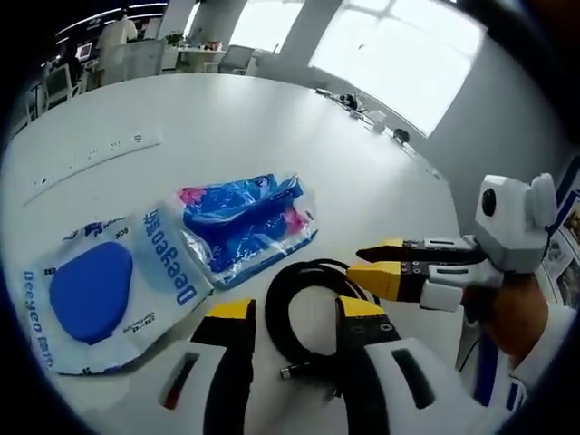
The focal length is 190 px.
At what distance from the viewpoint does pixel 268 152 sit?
0.305 m

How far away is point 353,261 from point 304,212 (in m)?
0.084

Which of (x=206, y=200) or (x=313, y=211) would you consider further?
(x=313, y=211)

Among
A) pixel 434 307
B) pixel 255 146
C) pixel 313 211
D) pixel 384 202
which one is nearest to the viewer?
pixel 434 307

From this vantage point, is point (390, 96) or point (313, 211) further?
point (390, 96)

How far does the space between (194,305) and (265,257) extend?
84 mm

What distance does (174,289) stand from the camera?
0.100m

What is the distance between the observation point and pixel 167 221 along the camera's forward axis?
0.399 ft

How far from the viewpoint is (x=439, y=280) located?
9.7 centimetres

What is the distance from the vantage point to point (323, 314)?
0.159 metres

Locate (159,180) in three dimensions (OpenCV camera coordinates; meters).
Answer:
(-0.160, -0.041, 0.181)

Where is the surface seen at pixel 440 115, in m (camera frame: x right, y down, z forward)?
(1.439, -0.990, 1.286)

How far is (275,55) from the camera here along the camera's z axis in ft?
7.128

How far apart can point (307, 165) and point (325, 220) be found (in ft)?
0.400

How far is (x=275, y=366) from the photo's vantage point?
0.371ft

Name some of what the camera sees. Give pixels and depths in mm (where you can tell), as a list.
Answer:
- coiled black cable (303,313)
- white table (272,127): 383 mm

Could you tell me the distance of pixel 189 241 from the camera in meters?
0.125

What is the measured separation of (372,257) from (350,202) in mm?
148
